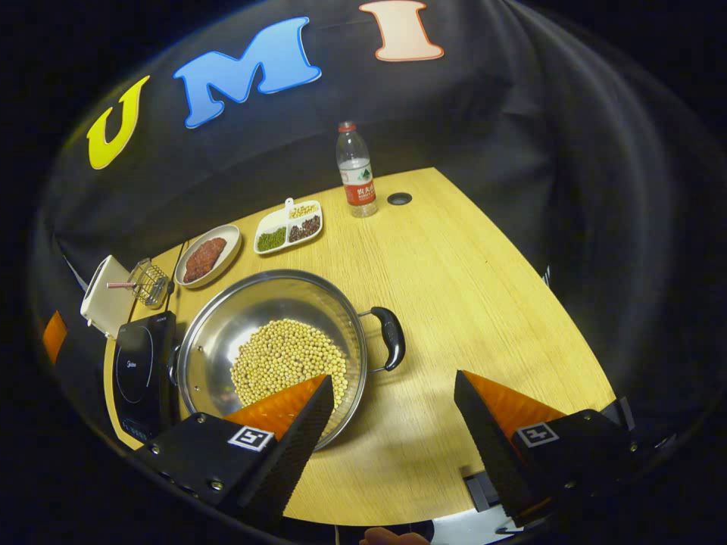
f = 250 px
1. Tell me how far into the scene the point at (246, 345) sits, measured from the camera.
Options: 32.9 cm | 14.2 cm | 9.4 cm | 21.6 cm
32.9 cm
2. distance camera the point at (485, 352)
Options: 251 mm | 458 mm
251 mm
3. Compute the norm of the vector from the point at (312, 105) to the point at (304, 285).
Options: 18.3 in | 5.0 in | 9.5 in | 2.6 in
18.3 in
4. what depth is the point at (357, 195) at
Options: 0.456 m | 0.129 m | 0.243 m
0.456 m
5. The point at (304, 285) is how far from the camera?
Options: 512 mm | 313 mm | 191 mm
313 mm
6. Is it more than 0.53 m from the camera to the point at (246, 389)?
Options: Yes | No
No
